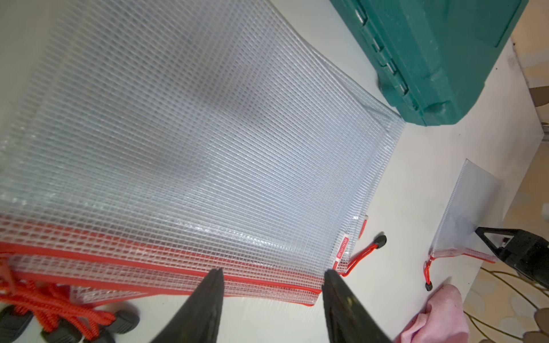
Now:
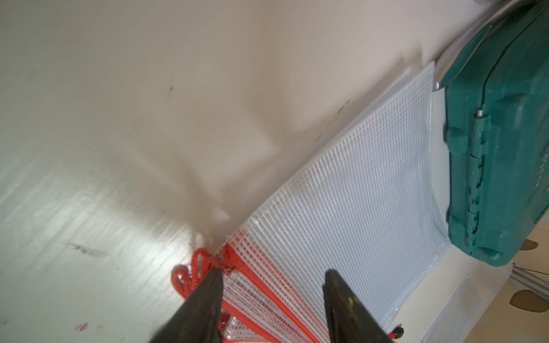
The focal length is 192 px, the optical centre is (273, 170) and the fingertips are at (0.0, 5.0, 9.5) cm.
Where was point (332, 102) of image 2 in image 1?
out of view
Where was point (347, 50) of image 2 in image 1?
out of view
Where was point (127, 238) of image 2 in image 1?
out of view
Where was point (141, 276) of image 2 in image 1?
out of view
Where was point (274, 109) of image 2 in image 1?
out of view
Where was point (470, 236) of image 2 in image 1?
[405, 100]
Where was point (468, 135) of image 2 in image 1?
out of view
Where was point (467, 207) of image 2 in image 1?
[377, 61]
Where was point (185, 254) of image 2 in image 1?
out of view
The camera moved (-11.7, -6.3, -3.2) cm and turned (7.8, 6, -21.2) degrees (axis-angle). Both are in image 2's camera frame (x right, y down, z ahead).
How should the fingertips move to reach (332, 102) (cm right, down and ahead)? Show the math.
In image 1: out of view, so can't triangulate
Depth ≈ 11.6 cm
Right of the camera ≈ 3.6 cm
Down from the camera ≈ -3.9 cm
Offset = (right, down, depth) − fingertips = (3.6, -3.9, 11.6) − (0.0, 5.0, 9.5) = (3.6, -8.9, 2.1) cm
Between the fingers? no
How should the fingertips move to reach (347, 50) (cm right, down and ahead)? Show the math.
In image 1: out of view, so can't triangulate
Depth ≈ 10.9 cm
Right of the camera ≈ 4.2 cm
Down from the camera ≈ -6.4 cm
Offset = (right, down, depth) − fingertips = (4.2, -6.4, 10.9) − (0.0, 5.0, 9.5) = (4.2, -11.4, 1.4) cm
Between the fingers? no
